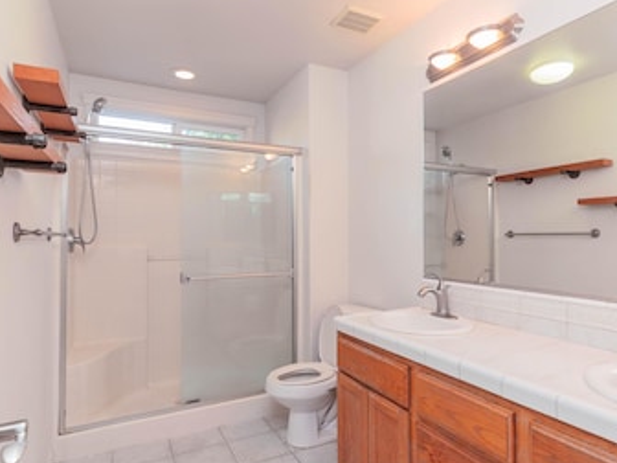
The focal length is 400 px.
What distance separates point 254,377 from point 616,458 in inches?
91.6

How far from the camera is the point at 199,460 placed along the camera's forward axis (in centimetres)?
227

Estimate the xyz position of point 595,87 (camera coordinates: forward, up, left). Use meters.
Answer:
(1.40, 0.53, -1.07)

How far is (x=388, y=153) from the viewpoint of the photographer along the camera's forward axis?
2.41 metres

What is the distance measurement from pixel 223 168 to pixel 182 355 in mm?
1293

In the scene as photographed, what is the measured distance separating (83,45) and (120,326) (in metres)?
1.91

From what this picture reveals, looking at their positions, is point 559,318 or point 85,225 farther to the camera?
point 85,225

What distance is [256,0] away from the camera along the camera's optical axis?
2065 millimetres

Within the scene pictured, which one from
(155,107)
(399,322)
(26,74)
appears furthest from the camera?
(155,107)

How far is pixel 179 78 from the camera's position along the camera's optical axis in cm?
303

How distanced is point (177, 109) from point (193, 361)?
1.94 metres

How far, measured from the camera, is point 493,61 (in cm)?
175

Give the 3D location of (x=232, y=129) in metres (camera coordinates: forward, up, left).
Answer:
(3.57, 0.89, 0.64)

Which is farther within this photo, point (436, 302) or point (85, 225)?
point (85, 225)

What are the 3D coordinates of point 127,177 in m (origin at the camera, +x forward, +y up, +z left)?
(3.19, 0.42, 1.36)

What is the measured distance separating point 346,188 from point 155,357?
1.92m

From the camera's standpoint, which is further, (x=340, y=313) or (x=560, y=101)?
(x=340, y=313)

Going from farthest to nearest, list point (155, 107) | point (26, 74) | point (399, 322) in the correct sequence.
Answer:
point (155, 107)
point (399, 322)
point (26, 74)

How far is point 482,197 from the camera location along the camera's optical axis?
6.07 ft

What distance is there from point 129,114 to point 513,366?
3.14 meters

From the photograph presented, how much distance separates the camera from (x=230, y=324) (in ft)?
9.33

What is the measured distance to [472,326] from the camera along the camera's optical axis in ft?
5.55

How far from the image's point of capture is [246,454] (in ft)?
7.55
